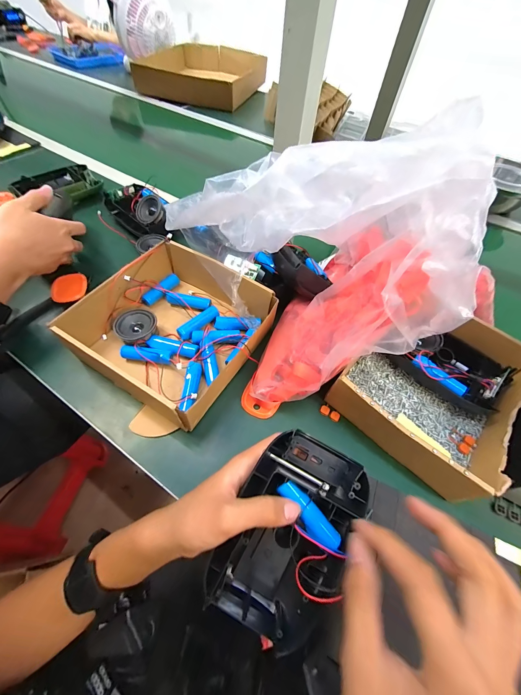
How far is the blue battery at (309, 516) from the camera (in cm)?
23.7
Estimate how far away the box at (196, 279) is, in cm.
37.4
